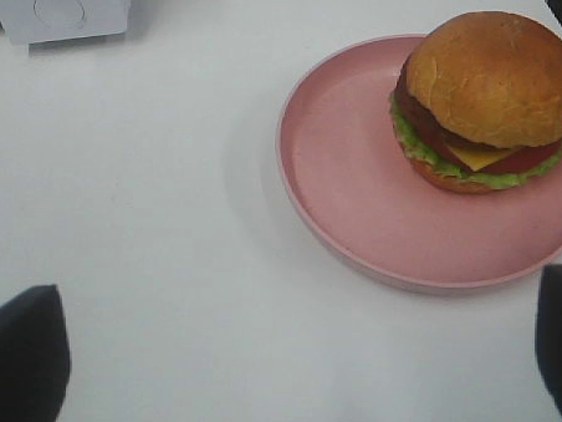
Q1. what is distance of the spot at pixel (332, 46) to the camera
A1. 19.7 inches

Q2. Any idea how far the burger @ (490, 98) is from the spot at pixel (218, 71)?
A2. 8.9 inches

Q3. how far the spot at pixel (25, 253) from the pink plate @ (359, 179)
A3. 8.7 inches

